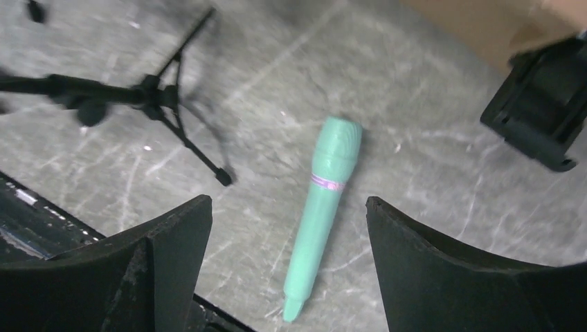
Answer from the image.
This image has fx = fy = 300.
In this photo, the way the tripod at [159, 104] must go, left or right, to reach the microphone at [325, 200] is right.
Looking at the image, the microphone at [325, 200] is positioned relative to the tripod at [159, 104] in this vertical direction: down.
